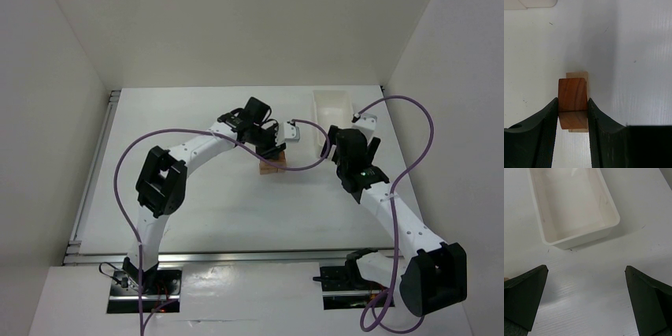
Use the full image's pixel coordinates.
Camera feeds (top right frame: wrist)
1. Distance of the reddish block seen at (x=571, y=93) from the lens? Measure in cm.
14.5 cm
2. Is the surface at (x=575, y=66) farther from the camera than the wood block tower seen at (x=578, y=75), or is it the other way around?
the surface at (x=575, y=66)
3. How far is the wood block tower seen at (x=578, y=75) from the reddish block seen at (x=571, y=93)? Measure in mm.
50 mm
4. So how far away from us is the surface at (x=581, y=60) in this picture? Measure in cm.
24.0 cm
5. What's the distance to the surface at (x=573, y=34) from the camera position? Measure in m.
0.239 m
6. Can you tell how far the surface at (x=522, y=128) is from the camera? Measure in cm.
6.8 cm
